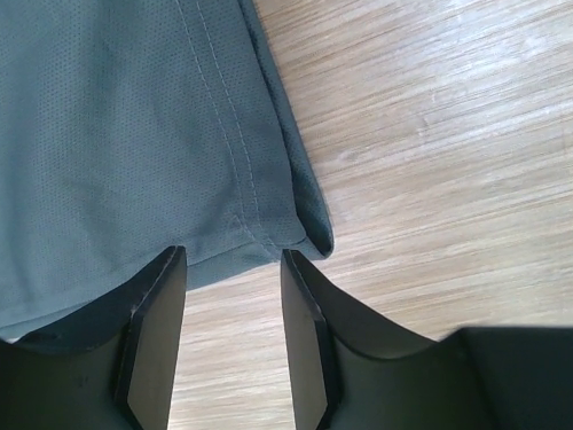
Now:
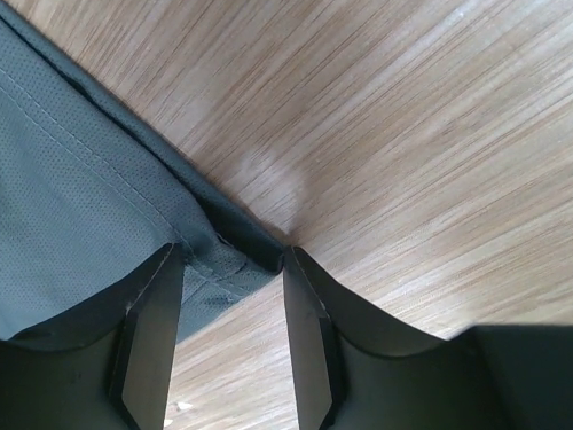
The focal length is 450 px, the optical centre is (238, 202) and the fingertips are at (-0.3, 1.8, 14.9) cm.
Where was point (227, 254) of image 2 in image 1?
[291, 225]
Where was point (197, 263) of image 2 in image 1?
[257, 225]
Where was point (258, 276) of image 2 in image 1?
[309, 252]
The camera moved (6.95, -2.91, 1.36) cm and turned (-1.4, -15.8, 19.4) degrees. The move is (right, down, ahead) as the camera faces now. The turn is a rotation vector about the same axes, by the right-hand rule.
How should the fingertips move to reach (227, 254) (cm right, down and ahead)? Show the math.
Same point in image 1: (291, 225)
Lens distortion: small
Without the rotation = (291, 225) rotated by (1.4, 15.8, -19.4) degrees = (425, 173)
Shift in x = 425 - 227 = 198 px
Pixels from centre = 425 - 238 = 187 px
Depth = (focal length * move right - pixels from centre * move ahead) / shift = (450 * 6.95 - 187 * 1.36) / 198 = (3127.5 - 254.32) / 198 = 2873.18 / 198 = 14.5 cm
Right of the camera = (x - centre x) * depth / focal length = (227 - 238) * 14.5 / 450 = -0.4 cm
Down from the camera = (y - centre y) * depth / focal length = (254 - 202) * 14.5 / 450 = 1.7 cm
From the fingertips = (right, down, depth) - fingertips = (-0.4, 1.7, 14.5) - (-0.3, 1.8, 14.9) = (-0.1, -0.1, -0.4) cm
Is that point where the fingertips would close? yes
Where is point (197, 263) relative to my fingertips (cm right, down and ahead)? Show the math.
Same point in image 1: (257, 225)
Lens distortion: small
Without the rotation = (257, 225) rotated by (1.4, 15.8, -19.4) degrees = (389, 185)
Shift in x = 389 - 197 = 192 px
Pixels from centre = 389 - 238 = 151 px
Depth = (focal length * move right - pixels from centre * move ahead) / shift = (450 * 6.95 - 151 * 1.36) / 192 = (3127.5 - 205.36) / 192 = 2922.14 / 192 = 15.2 cm
Right of the camera = (x - centre x) * depth / focal length = (197 - 238) * 15.2 / 450 = -1.4 cm
Down from the camera = (y - centre y) * depth / focal length = (263 - 202) * 15.2 / 450 = 2.1 cm
From the fingertips = (right, down, depth) - fingertips = (-1.4, 2.1, 15.2) - (-0.3, 1.8, 14.9) = (-1.1, 0.3, 0.3) cm
Is that point where the fingertips would close? yes
